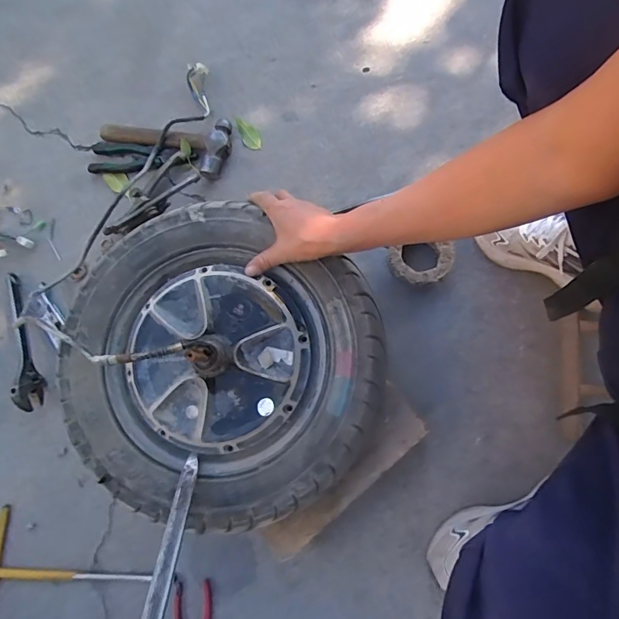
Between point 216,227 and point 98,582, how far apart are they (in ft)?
1.792

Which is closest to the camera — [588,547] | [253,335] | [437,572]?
[588,547]

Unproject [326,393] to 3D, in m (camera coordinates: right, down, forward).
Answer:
(0.022, 0.098, 0.497)

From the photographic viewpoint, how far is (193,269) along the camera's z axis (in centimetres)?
53.3

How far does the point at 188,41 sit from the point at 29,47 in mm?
305

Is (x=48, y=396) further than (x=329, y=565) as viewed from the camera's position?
Yes

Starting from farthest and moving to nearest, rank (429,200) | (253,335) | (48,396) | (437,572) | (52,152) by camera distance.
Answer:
(52,152) > (48,396) > (437,572) > (253,335) > (429,200)

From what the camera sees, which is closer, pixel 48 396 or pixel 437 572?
pixel 437 572

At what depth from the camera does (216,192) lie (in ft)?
2.400

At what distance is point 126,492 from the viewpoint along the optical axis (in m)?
0.495

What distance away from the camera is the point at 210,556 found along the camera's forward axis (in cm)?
63.1

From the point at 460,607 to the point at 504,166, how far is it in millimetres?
331

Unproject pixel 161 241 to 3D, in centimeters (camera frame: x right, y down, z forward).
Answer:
(-18.2, -8.6, 52.8)

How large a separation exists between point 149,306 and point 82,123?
1.583ft

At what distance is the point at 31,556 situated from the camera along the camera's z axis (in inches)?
26.06

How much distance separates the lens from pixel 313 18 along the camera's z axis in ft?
2.665

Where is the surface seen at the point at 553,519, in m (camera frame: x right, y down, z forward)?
(0.166, 0.141, 0.280)

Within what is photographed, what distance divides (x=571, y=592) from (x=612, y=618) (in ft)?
0.066

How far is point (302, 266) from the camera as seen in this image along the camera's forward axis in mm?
508

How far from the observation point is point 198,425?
1.633ft

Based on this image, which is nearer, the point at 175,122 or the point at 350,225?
the point at 350,225

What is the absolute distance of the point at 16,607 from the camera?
2.147 feet

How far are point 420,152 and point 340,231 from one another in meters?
0.367
